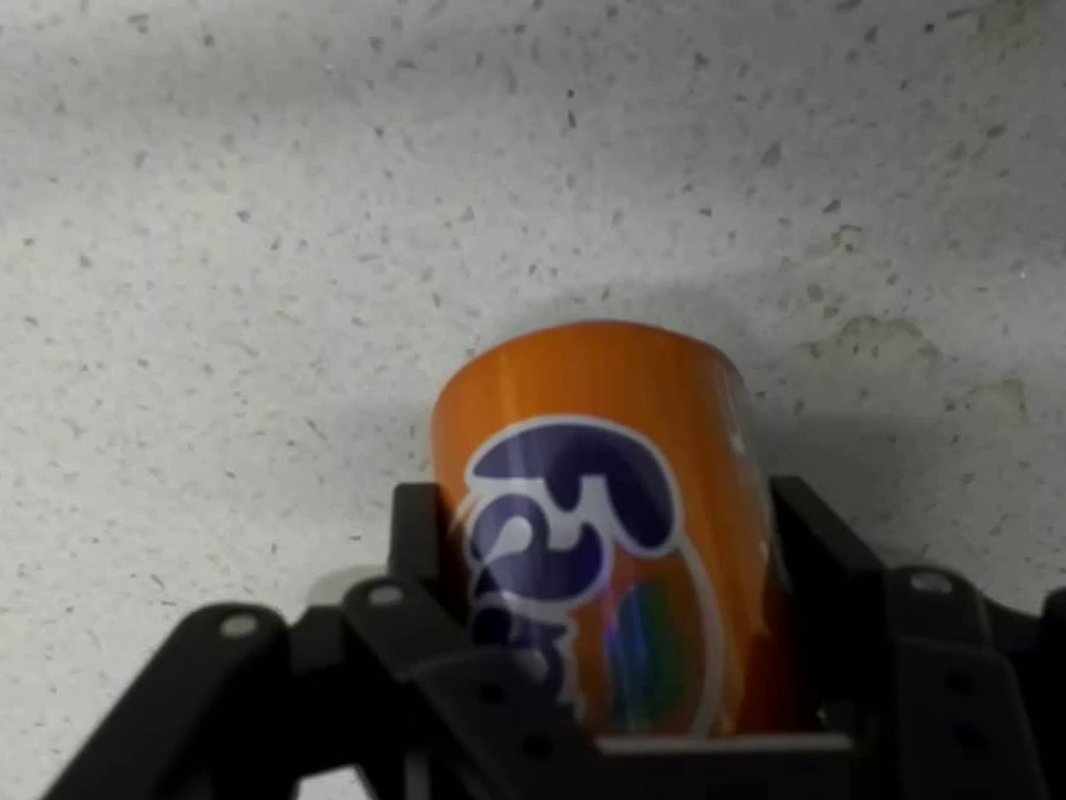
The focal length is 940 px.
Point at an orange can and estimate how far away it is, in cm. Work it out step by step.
Location: (598, 475)
Edges: (456, 563), (770, 513)
Size in pixels = √((770 - 456)² + (563 - 513)²) = 318 px
Real size ≈ 4.9 cm
Depth = focal length × real size / size in pixels = 940 × 4.9 / 318 = 14.5 cm
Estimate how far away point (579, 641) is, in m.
0.13
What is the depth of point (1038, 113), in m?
0.16
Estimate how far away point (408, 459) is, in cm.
21.8
